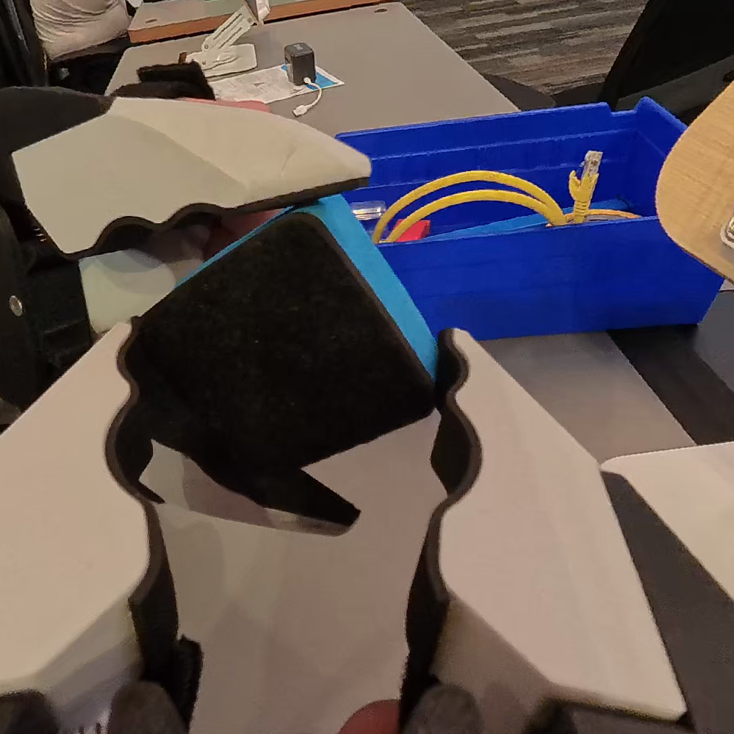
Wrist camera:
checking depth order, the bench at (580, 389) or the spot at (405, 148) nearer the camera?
the bench at (580, 389)
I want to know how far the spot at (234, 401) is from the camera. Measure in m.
approx. 0.125 metres
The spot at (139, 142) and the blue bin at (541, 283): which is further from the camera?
the blue bin at (541, 283)
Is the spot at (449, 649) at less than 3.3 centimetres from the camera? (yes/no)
no
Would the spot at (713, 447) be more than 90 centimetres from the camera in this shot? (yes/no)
no
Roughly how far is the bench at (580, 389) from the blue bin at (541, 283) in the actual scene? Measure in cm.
approx. 8.0 centimetres
